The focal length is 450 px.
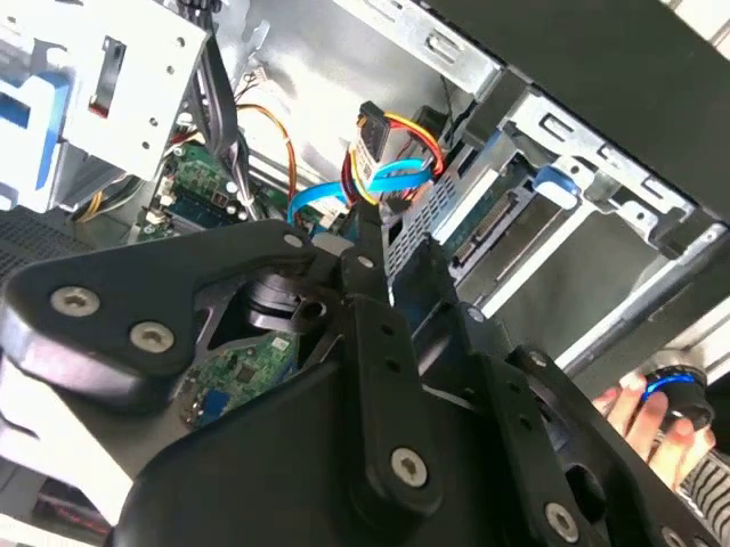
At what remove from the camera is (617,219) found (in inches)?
9.55

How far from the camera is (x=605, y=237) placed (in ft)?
0.809

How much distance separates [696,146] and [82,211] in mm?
362

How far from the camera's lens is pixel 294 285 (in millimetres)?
105

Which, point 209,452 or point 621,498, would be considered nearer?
point 209,452

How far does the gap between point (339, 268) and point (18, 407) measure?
0.226ft

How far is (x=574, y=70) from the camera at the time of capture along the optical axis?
0.447 feet

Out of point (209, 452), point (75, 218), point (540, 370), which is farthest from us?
point (75, 218)

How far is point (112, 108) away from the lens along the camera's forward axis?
15.9 centimetres

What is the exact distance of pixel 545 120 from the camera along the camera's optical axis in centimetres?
14.9

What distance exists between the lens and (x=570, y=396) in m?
0.109

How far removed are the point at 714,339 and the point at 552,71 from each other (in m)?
0.403

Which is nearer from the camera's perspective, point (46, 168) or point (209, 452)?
point (209, 452)

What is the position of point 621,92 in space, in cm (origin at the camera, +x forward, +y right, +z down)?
(13.9, 8.0, -5.6)

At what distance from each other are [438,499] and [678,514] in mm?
56

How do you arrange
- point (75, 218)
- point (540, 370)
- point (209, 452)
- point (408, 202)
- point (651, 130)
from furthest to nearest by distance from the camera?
point (75, 218) > point (408, 202) > point (651, 130) > point (540, 370) > point (209, 452)

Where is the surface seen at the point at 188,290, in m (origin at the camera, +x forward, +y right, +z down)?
(0.079, -0.030, 0.003)

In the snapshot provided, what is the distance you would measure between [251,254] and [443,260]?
0.229ft

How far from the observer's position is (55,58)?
15.1cm

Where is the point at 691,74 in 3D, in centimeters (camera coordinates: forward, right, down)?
(13.6, 10.0, -6.0)

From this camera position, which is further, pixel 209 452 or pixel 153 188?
pixel 153 188

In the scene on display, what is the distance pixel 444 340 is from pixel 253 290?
0.049 m

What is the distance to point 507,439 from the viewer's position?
3.04 inches
